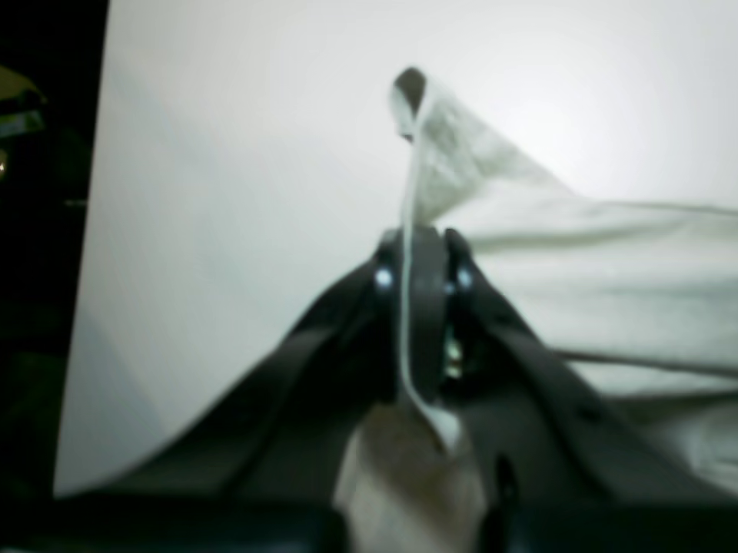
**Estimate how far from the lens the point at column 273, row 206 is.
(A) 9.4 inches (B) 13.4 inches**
A

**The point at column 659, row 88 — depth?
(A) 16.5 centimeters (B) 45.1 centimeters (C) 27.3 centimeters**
A

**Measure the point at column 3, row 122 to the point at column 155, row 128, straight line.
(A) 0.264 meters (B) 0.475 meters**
A

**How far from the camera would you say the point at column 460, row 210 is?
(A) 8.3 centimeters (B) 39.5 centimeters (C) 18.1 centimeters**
C

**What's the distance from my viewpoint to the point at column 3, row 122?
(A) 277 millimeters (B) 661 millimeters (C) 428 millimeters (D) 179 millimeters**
C

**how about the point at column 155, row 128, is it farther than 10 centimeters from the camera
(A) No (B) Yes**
B

